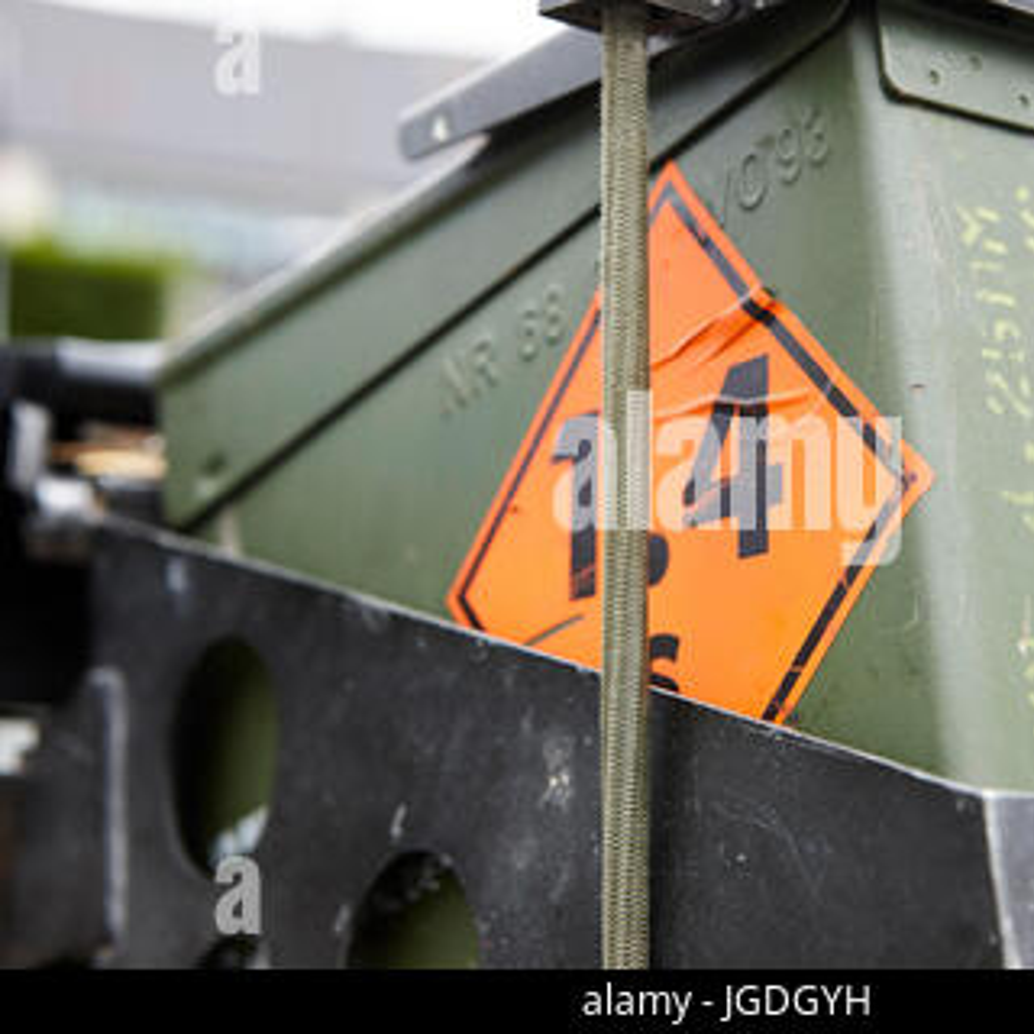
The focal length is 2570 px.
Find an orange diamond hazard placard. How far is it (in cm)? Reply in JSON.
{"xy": [715, 489], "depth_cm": 48.0}
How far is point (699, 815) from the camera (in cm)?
45.4
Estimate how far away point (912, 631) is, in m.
0.437
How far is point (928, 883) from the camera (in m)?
0.413
